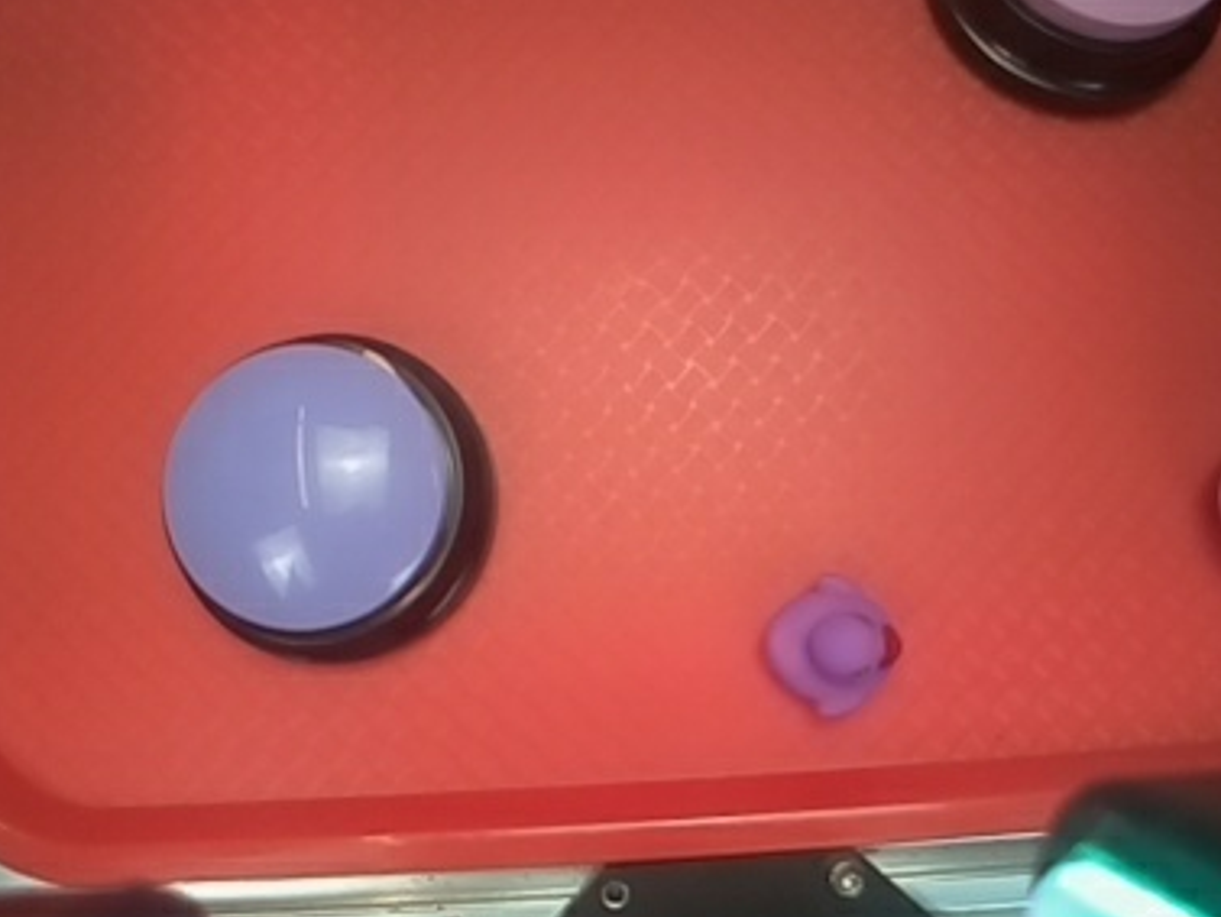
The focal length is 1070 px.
Locate the tray with one point. column 639, row 196
At which pixel can you see a small purple duck, and how far away, in cm? column 830, row 643, 26.4 cm
width of the lavender-blue button at column 312, row 484? Reply in plain English. roughly 7.0 cm
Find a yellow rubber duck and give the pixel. I can't spot any yellow rubber duck.
